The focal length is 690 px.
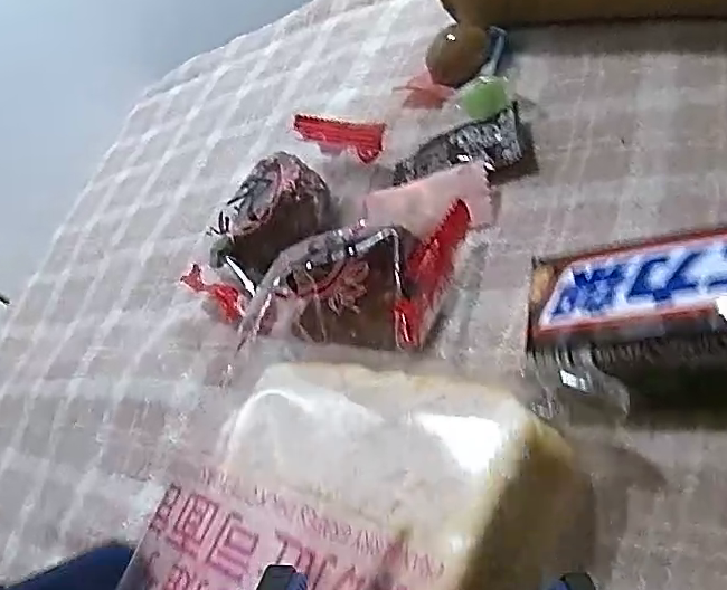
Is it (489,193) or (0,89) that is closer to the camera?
(489,193)

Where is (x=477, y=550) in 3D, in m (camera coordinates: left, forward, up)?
(-0.019, 0.109, -0.042)

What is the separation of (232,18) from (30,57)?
0.741 feet

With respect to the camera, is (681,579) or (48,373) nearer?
(681,579)

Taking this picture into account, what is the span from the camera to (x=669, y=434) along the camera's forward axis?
0.133m

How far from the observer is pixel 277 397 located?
0.492ft

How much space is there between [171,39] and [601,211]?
0.511m

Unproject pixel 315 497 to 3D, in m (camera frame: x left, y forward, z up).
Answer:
(0.009, 0.128, -0.038)

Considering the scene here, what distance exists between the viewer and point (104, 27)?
526 mm

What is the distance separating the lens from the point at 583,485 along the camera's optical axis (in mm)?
133

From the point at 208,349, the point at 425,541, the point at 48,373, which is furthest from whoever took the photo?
the point at 48,373

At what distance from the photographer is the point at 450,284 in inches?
7.82

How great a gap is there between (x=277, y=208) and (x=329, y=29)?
18.0cm

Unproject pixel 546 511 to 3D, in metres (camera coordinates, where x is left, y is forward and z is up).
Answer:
(-0.034, 0.121, -0.040)

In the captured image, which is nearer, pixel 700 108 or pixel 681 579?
pixel 681 579

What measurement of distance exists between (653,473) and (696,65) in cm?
13.8

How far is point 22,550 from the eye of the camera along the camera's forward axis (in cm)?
25.8

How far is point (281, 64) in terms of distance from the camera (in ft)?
1.248

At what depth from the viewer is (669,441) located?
13.2 cm

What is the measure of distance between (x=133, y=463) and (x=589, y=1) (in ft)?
0.772

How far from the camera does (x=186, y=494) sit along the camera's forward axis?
0.147m

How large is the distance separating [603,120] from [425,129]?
0.237ft

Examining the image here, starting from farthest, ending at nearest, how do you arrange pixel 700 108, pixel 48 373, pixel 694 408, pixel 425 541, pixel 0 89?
1. pixel 0 89
2. pixel 48 373
3. pixel 700 108
4. pixel 694 408
5. pixel 425 541
